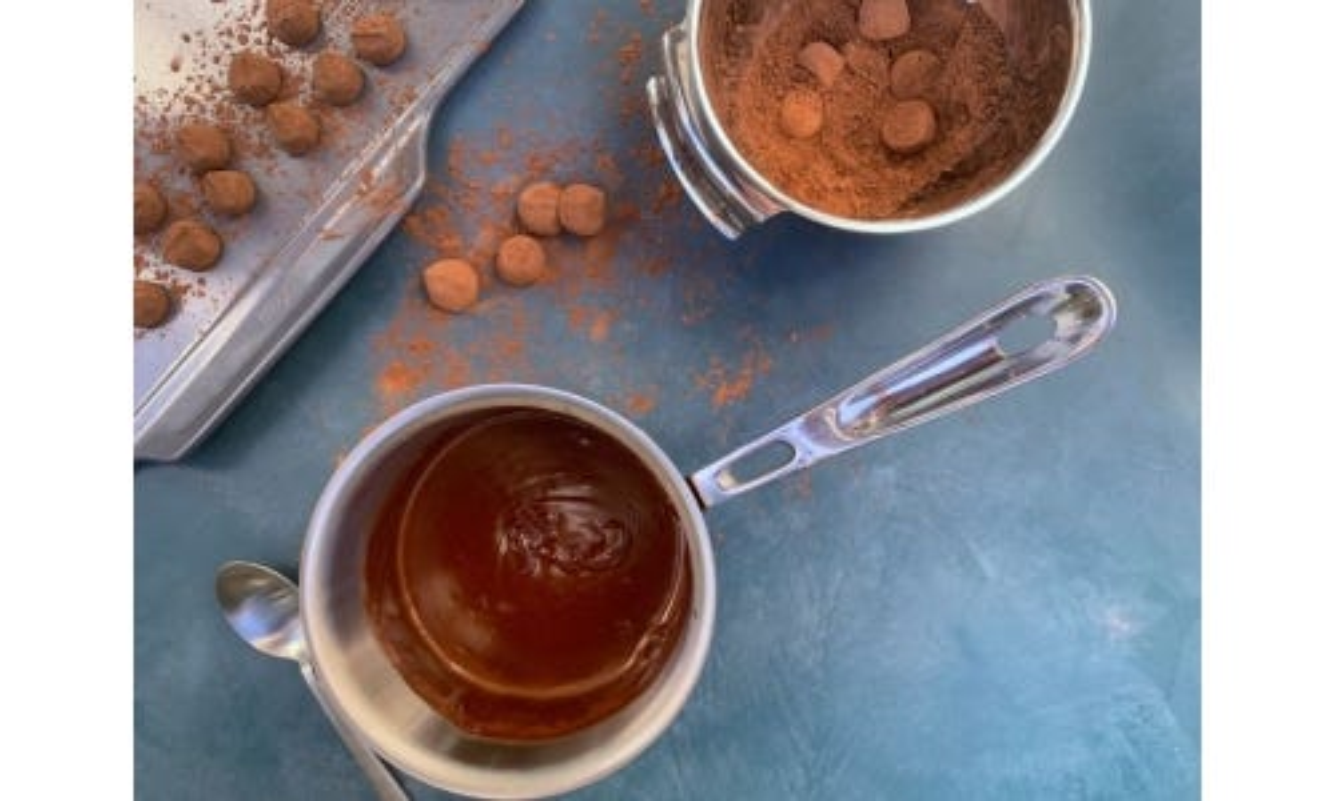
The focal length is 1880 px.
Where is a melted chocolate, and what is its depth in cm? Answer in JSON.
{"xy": [527, 575], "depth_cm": 72.9}
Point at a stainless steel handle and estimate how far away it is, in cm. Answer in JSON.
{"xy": [927, 380], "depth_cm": 72.5}
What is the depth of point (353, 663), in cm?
68.5
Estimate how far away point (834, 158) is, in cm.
76.7
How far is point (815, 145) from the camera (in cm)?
76.8
